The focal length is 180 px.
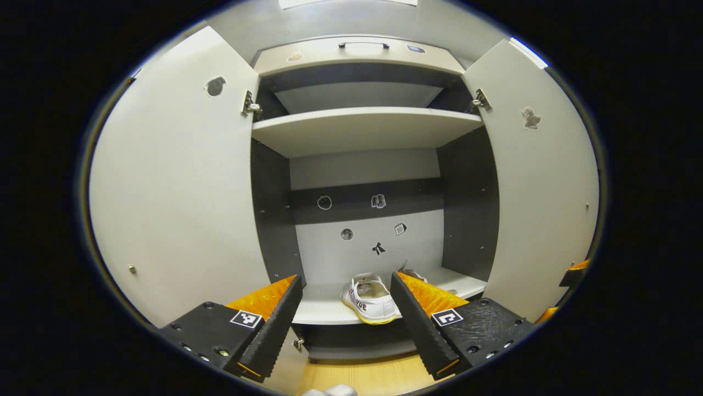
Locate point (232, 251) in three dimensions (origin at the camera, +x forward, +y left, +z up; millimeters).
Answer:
(188, 158, -75)

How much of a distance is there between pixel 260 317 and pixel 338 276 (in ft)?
1.676

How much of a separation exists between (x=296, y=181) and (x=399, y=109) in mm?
379

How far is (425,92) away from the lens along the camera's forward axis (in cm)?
35.4

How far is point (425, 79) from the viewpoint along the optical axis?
0.933 feet

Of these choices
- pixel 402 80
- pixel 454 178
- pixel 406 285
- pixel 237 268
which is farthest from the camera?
pixel 454 178

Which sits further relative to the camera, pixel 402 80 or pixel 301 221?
pixel 301 221

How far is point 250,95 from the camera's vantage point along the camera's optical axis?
21.1 centimetres

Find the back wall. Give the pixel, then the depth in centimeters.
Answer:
(322, 263), 53.1 centimeters

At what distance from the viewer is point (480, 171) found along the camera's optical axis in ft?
1.040

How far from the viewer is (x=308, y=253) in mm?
528

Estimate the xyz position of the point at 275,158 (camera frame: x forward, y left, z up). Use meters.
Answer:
(0.404, 0.189, 0.123)

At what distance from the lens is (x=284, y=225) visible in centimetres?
42.8

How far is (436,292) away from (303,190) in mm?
482

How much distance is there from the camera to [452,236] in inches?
18.49

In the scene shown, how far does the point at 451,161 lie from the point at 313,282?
61.4cm

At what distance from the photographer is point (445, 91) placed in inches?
12.82

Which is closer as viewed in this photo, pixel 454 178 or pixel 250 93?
pixel 250 93
